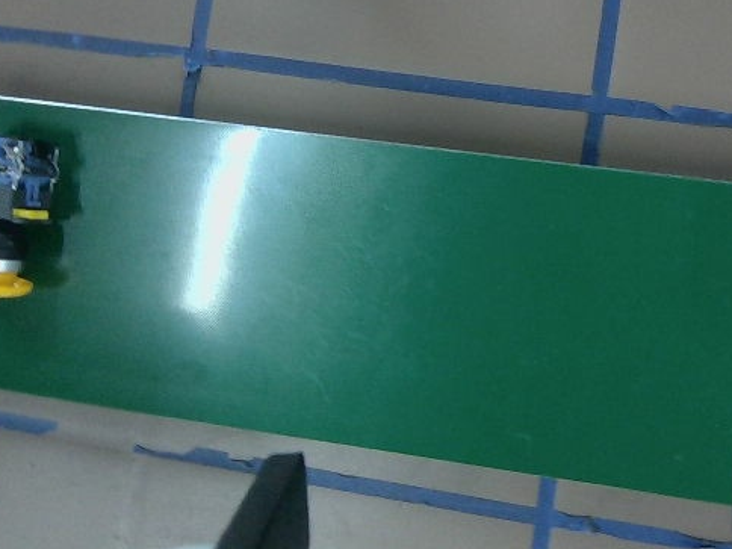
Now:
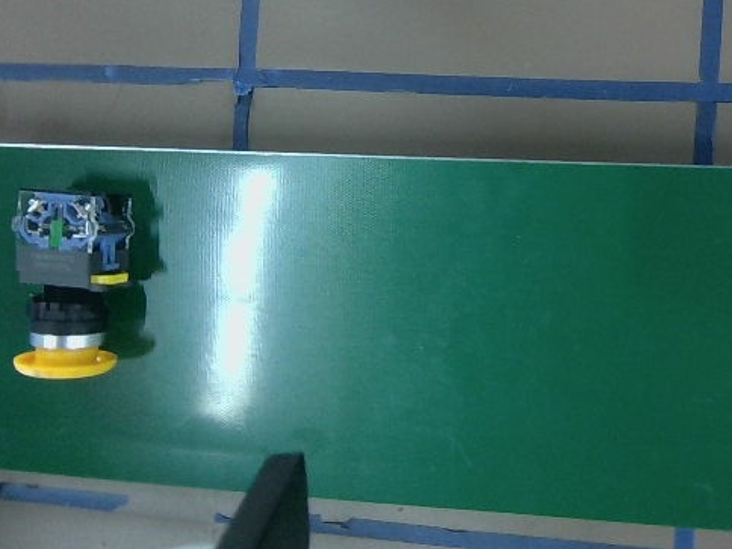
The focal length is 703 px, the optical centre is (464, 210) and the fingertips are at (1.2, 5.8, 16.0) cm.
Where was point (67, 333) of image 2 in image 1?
out of view
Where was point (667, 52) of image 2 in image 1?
[565, 66]
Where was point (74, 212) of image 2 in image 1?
[4, 153]
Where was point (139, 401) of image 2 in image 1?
[51, 326]
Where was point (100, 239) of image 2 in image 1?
[25, 179]
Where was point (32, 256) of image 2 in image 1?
out of view
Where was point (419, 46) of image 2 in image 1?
[351, 41]
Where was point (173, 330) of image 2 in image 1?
[87, 267]
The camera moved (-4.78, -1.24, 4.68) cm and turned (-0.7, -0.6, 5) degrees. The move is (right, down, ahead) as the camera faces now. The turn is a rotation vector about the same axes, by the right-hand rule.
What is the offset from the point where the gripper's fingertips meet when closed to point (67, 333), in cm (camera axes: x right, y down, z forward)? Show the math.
Match in image 1: out of view, so can't triangulate
Depth by eye ≈ 30.5 cm
Right of the camera = (x - centre x) · depth / focal length = (67 - 464) · 30.5 / 703 = -17.2 cm
Down from the camera = (y - centre y) · depth / focal length = (333 - 210) · 30.5 / 703 = 5.3 cm
Offset = (right, down, depth) - fingertips = (-17.2, 5.3, 30.5) - (1.2, 5.8, 16.0) = (-18.4, -0.5, 14.5) cm
Between the fingers? no
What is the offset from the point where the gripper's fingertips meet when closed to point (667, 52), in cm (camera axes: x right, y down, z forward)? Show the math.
Match in image 1: (565, 66)
Lens distortion: small
Without the rotation = (565, 66) rotated by (0.7, 0.6, -5) degrees = (559, 48)
Shift in x = 559 - 667 = -108 px
Pixels from centre = 559 - 464 = 95 px
Depth = (focal length · move right - pixels from centre · move ahead) / shift = (703 · (-4.78) - 95 · 4.68) / (-108) = (-3360.34 - 444.6) / (-108) = -3804.94 / (-108) = 35.2 cm
Right of the camera = (x - centre x) · depth / focal length = (667 - 464) · 35.2 / 703 = 10.2 cm
Down from the camera = (y - centre y) · depth / focal length = (52 - 210) · 35.2 / 703 = -7.9 cm
Offset = (right, down, depth) - fingertips = (10.2, -7.9, 35.2) - (1.2, 5.8, 16.0) = (9.0, -13.7, 19.2) cm
Between the fingers? no
